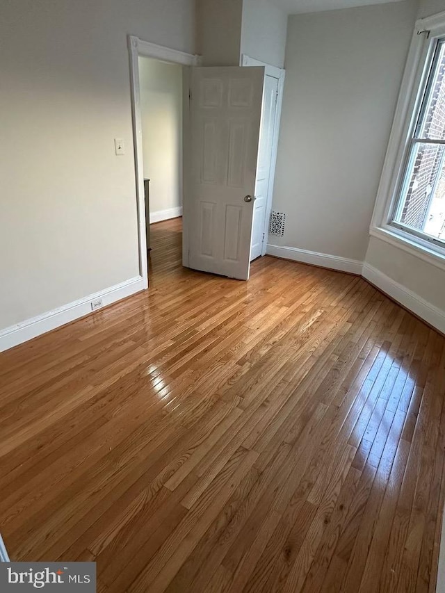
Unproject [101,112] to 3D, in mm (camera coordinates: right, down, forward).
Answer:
(-932, -1415, 2742)

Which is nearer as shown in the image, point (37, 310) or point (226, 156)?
point (37, 310)

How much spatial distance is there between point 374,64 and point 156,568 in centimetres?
442

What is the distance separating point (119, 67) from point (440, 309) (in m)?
3.32

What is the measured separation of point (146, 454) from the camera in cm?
181

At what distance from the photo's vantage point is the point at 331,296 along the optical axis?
148 inches

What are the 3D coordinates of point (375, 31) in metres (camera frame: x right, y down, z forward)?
(1.50, -2.61, 3.52)

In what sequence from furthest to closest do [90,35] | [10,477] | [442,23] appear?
1. [442,23]
2. [90,35]
3. [10,477]

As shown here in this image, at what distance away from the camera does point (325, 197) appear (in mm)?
4281

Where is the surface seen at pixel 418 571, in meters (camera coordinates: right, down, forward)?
(0.76, 1.06, 1.37)

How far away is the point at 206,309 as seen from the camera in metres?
3.32

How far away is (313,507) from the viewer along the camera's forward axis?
1.59 m

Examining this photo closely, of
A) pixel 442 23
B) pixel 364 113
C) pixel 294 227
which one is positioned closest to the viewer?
pixel 442 23

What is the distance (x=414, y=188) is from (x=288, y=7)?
7.42ft

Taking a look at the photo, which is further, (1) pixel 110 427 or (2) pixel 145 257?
(2) pixel 145 257

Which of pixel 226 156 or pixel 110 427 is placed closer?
pixel 110 427

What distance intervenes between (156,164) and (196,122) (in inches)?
101

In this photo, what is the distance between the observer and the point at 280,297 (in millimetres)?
3680

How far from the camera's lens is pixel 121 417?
2027mm

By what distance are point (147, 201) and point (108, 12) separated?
229cm

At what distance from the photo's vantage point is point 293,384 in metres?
2.36

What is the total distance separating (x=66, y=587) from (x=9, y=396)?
1.22 m

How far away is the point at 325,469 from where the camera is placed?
1775 mm
